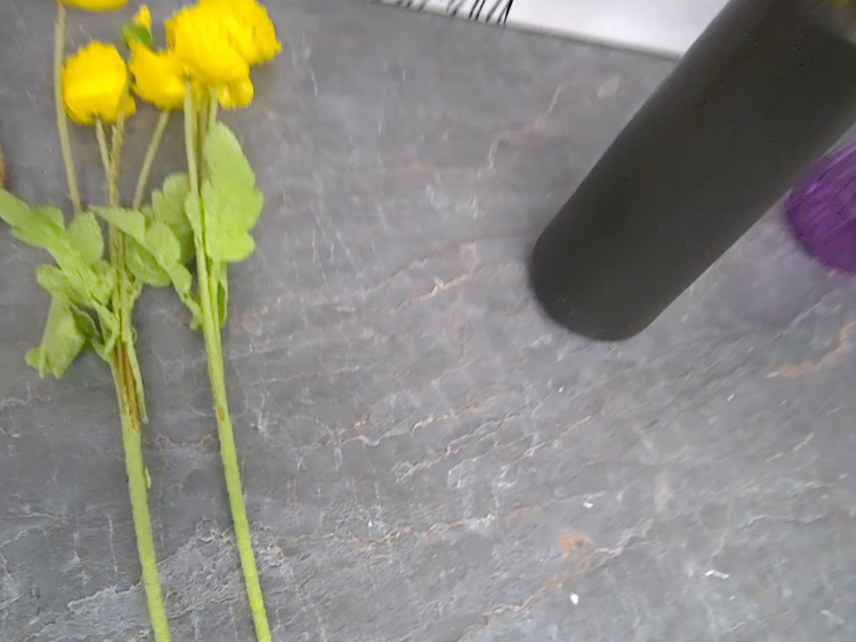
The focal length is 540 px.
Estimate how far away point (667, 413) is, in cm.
37.7
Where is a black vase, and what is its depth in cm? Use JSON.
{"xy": [785, 72], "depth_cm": 21.9}
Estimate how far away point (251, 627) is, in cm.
26.5
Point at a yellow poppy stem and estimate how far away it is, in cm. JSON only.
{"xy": [63, 129], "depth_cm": 31.8}
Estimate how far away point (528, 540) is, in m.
0.32
